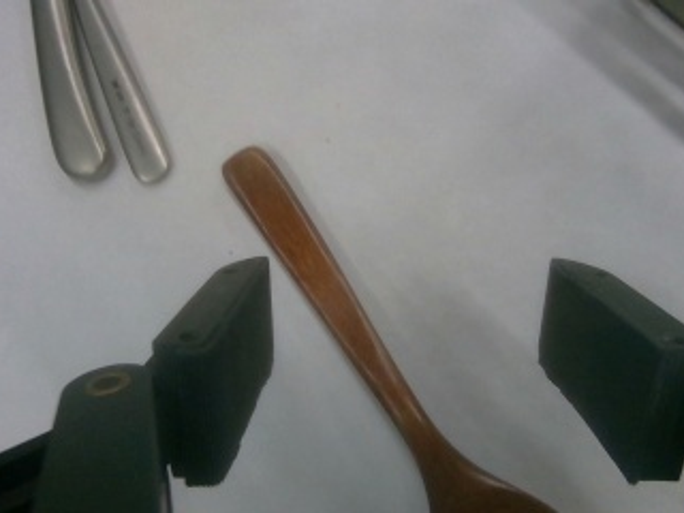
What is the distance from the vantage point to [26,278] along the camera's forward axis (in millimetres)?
159

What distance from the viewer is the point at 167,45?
0.547ft

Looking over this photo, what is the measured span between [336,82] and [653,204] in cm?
10.7

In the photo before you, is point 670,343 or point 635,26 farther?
point 635,26

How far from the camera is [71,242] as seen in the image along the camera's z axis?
0.523 ft

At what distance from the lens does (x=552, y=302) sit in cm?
9.3

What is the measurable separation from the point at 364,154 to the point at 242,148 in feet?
0.13

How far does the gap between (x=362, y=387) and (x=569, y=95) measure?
0.11 m

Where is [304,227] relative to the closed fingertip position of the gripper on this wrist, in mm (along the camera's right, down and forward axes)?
(-26, -16, 33)

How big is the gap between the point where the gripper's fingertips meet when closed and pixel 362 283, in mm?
33

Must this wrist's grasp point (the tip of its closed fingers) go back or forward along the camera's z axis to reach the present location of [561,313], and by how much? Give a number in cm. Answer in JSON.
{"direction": "back", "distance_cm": 2.2}

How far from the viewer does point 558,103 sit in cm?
14.4

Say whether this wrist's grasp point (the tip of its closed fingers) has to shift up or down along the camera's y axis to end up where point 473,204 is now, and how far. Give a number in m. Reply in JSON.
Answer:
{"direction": "up", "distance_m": 0.023}

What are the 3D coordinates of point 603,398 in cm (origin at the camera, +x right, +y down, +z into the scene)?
(4.5, 2.4, 7.7)

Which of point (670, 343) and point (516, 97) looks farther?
point (516, 97)

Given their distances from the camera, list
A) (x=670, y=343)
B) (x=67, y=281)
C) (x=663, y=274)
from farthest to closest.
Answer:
1. (x=67, y=281)
2. (x=663, y=274)
3. (x=670, y=343)

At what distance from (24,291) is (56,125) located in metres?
0.06

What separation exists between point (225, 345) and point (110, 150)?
0.12 metres

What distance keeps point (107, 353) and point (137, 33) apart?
11.3 cm

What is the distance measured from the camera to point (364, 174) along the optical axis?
0.490 ft

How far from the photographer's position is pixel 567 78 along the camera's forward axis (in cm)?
14.5

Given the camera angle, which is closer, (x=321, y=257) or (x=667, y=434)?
(x=667, y=434)

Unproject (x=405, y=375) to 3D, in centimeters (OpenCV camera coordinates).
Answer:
(1.9, 3.5, 13.8)

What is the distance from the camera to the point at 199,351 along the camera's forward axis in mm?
67

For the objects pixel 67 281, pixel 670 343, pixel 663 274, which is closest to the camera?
pixel 670 343

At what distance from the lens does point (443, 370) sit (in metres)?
0.14

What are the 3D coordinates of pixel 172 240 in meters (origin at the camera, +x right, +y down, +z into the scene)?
(-0.055, -0.005, 0.155)
